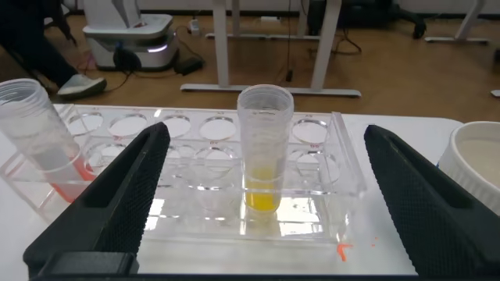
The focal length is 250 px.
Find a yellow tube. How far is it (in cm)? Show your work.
Pixel: (264, 148)
Endpoints: (241, 148), (287, 148)
Size in pixels = 287 - 241 = 46 px
Physical size ≈ 2.7 cm
Distance from the camera = focal length × physical size / size in pixels = 250 × 2.7 / 46 = 14.7 cm
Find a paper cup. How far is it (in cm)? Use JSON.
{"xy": [476, 159], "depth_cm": 16.8}
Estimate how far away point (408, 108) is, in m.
1.556
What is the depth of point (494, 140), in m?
0.171
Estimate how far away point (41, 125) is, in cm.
14.9
